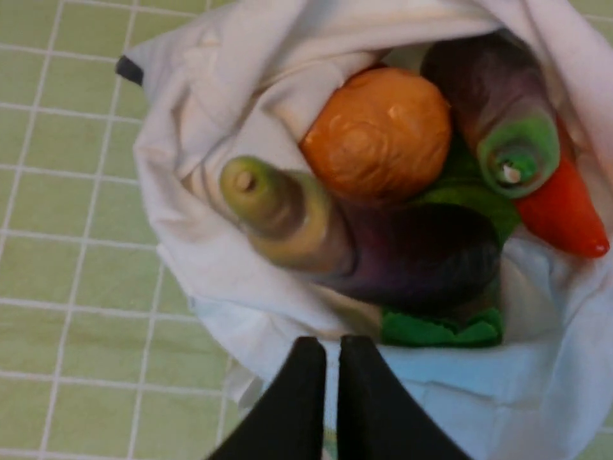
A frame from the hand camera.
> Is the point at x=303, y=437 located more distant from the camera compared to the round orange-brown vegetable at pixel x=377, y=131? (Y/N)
N
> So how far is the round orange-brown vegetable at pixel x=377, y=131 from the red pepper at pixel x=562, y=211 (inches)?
3.1
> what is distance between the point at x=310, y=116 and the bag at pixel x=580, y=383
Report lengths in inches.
6.0
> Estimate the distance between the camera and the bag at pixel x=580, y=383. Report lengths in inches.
8.7
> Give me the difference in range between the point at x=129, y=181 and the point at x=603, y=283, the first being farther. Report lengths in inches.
6.2
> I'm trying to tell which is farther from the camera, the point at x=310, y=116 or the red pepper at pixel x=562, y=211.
point at x=310, y=116
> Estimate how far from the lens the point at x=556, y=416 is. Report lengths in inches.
8.7
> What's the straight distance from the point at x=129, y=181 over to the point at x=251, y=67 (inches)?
6.9
